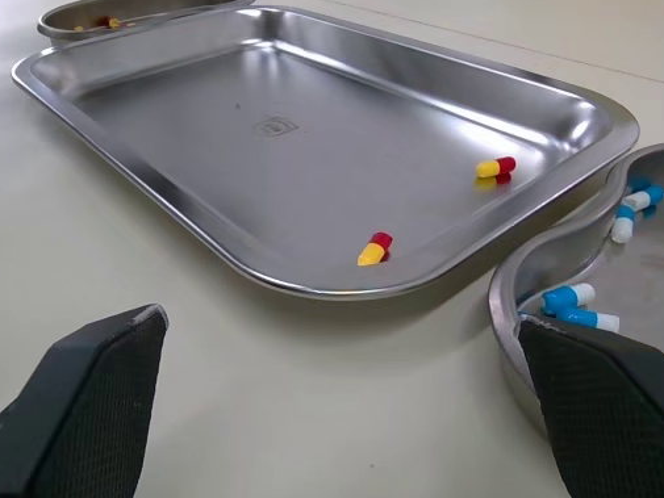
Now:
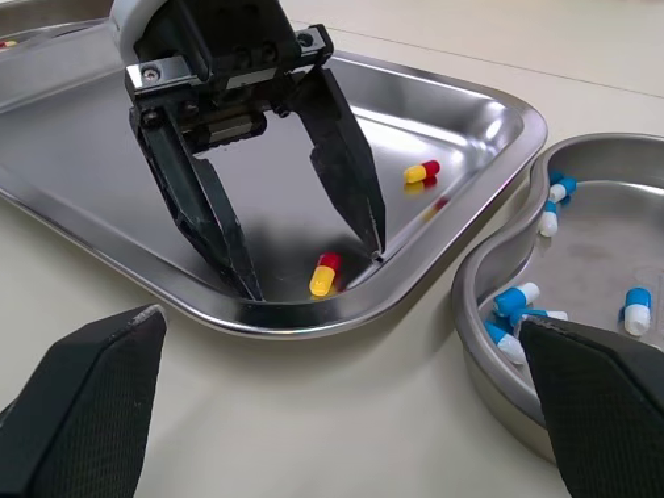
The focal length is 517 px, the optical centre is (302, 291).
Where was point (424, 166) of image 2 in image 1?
[498, 161]
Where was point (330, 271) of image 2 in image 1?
[380, 249]
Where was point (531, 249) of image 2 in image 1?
[597, 252]
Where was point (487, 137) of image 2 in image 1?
[572, 137]
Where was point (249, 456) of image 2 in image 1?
[271, 404]
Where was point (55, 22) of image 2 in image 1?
[173, 9]
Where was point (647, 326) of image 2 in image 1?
out of view
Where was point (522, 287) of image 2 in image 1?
[576, 287]
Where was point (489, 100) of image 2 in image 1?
[580, 100]
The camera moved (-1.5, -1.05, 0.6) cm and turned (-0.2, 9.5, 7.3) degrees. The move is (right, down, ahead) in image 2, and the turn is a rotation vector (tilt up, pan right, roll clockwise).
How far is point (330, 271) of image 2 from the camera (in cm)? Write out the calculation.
In image 1: (380, 249)
Lens distortion: small
Without the rotation = (380, 249) rotated by (0.2, -9.5, -7.3) degrees = (288, 244)
Shift in x = 288 - 330 = -42 px
Pixels from centre = 288 - 302 = -14 px
Depth = (focal length * move right - pixels from centre * move ahead) / shift = (517 * (-1.5) - (-14) * 0.6) / (-42) = (-775.5 - (-8.4)) / (-42) = -767.1 / (-42) = 18.3 cm
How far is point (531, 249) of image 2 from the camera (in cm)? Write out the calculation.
In image 1: (597, 252)
Lens distortion: small
Without the rotation = (597, 252) rotated by (0.2, -9.5, -7.3) degrees = (486, 224)
Shift in x = 486 - 531 = -45 px
Pixels from centre = 486 - 302 = 184 px
Depth = (focal length * move right - pixels from centre * move ahead) / shift = (517 * (-1.5) - 184 * 0.6) / (-45) = (-775.5 - 110.4) / (-45) = -885.9 / (-45) = 19.7 cm
